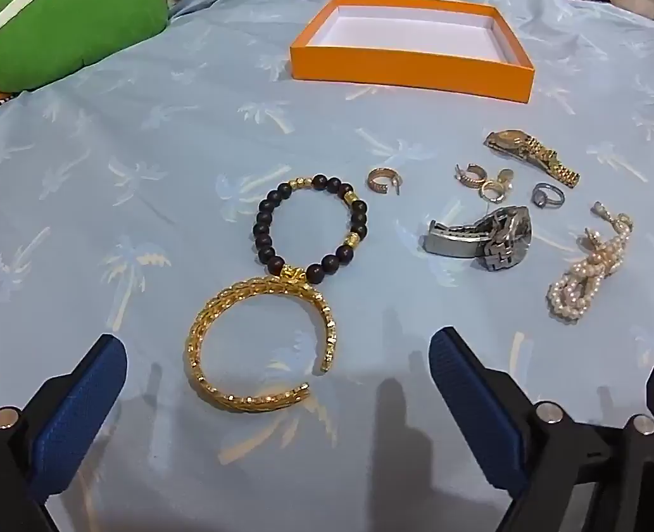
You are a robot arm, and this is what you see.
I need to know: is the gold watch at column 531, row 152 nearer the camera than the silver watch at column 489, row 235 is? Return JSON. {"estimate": false}
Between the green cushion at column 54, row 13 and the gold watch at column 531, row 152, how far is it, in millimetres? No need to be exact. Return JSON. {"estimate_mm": 589}
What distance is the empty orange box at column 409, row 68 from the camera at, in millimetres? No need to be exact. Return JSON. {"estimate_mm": 273}
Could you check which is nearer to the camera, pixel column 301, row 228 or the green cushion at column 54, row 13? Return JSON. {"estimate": "pixel column 301, row 228"}
